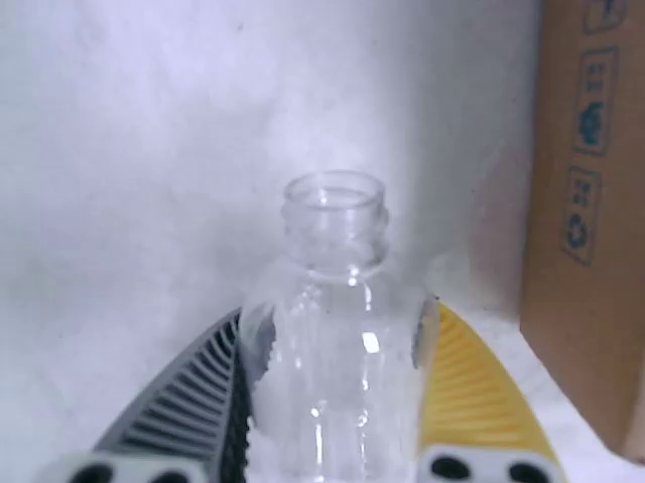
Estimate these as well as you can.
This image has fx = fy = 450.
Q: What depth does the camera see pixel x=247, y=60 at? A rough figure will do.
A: That's 12 centimetres.
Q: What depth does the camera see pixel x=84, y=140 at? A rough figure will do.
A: That's 12 centimetres.
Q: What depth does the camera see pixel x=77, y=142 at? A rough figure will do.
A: That's 12 centimetres.
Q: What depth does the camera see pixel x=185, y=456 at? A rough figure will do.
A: That's 8 centimetres.
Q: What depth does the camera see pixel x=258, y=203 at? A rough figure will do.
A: That's 13 centimetres.
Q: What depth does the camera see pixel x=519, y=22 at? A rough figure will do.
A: That's 11 centimetres.
